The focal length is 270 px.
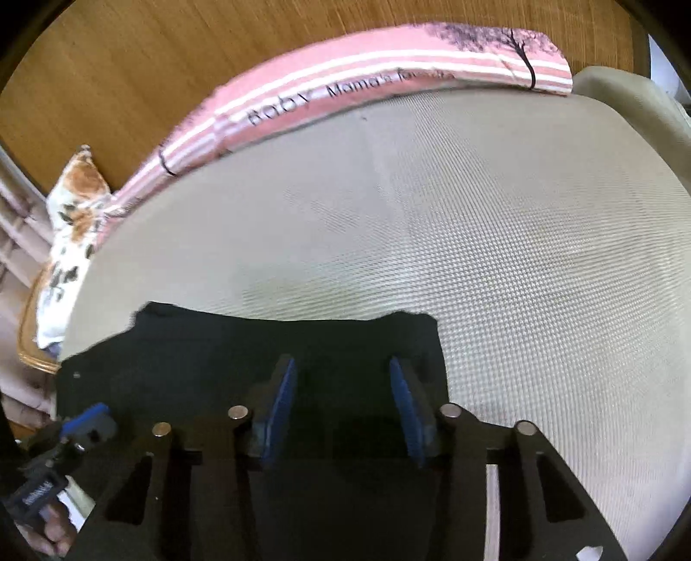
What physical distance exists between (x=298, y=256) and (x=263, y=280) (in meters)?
0.03

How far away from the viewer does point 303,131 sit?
0.30m

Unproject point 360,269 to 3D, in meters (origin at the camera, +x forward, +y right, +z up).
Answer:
(0.172, 0.011, 0.014)

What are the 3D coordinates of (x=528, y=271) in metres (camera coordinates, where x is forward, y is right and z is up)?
(0.130, 0.110, 0.012)

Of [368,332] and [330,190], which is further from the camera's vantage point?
[330,190]

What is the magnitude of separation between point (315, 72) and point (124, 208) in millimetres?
490

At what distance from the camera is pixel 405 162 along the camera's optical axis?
0.691 feet

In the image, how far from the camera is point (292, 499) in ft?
0.32

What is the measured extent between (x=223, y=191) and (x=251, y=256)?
0.15 meters

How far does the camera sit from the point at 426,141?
0.22 m

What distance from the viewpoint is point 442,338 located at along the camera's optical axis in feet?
0.44

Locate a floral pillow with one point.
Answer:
(73, 215)

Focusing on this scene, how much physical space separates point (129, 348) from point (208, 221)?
16.3 cm

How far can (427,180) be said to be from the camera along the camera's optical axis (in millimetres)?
192

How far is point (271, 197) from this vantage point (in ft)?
0.80

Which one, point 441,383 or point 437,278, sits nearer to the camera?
point 441,383

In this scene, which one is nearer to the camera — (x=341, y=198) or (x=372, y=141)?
(x=341, y=198)

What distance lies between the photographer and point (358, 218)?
19.3cm
